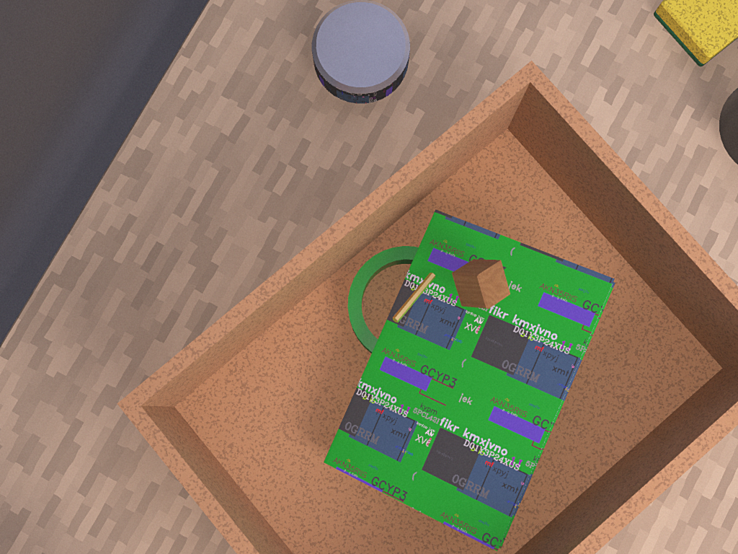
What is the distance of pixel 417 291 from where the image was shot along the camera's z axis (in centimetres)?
72.9

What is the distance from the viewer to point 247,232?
0.806m

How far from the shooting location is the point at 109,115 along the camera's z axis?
2.802ft

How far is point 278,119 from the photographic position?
82.1 centimetres

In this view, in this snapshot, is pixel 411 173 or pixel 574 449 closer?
pixel 411 173

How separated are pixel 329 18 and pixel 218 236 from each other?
21.2cm

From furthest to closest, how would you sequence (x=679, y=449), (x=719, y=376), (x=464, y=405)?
(x=719, y=376), (x=464, y=405), (x=679, y=449)

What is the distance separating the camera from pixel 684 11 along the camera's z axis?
808 mm

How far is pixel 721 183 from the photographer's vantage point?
81.2 cm

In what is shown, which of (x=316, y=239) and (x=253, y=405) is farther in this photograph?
(x=253, y=405)

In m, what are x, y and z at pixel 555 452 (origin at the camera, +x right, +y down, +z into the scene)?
(0.156, 0.147, 0.776)

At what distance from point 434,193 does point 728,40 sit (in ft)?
0.945

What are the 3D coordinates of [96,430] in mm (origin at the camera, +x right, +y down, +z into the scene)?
(-231, 130, 781)

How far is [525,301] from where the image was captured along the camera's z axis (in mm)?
719

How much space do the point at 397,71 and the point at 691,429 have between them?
376 millimetres

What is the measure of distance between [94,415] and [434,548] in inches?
12.11

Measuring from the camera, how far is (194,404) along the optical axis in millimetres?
781

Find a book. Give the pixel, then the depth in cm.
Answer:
(469, 381), 72.0 cm
